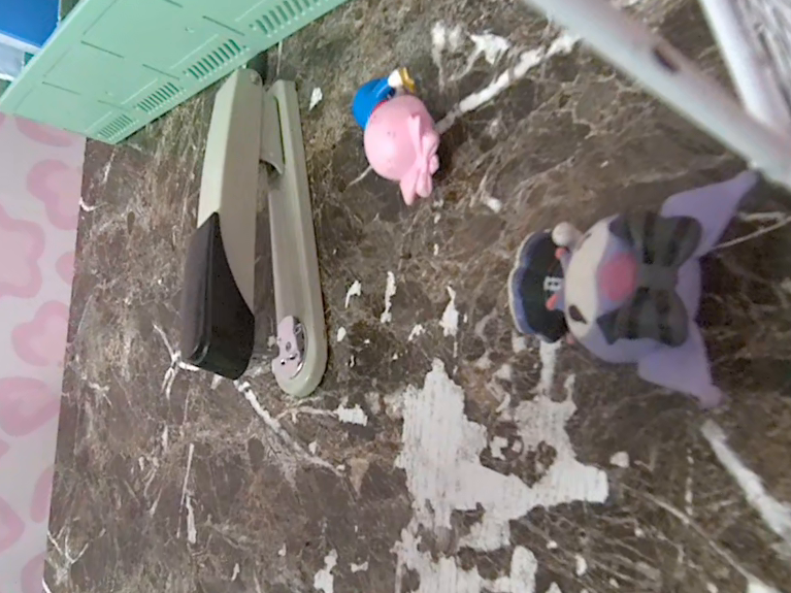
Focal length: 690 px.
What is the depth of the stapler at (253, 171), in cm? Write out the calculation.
True size ≈ 13.6 cm
Edge pixels: (253, 70), (253, 348)
Size in the image = 348 - 70 = 278 px
Distance from the camera = focal length · true size / size in the image = 690 · 13.6 / 278 = 33.8 cm
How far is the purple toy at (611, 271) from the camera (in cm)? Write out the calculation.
True size ≈ 5.0 cm
Edge pixels: (518, 258), (700, 285)
Size in the image = √((700 - 518)² + (285 - 258)²) = 184 px
Distance from the camera = focal length · true size / size in the image = 690 · 5.0 / 184 = 18.8 cm
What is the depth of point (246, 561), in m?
0.361
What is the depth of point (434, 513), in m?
0.261
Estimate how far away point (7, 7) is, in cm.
40.1
